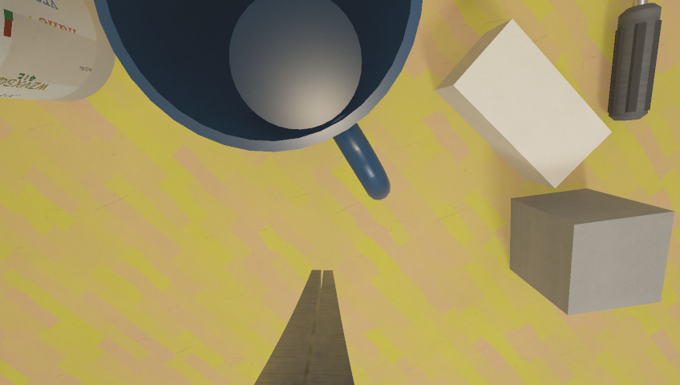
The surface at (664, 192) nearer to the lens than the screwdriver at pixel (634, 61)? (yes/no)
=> No.
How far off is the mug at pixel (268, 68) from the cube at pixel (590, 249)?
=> 0.201 metres.
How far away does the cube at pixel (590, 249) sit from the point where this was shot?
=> 0.158 metres.
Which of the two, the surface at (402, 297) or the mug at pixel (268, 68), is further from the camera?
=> The surface at (402, 297).
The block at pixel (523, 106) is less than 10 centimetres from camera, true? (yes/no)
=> No.
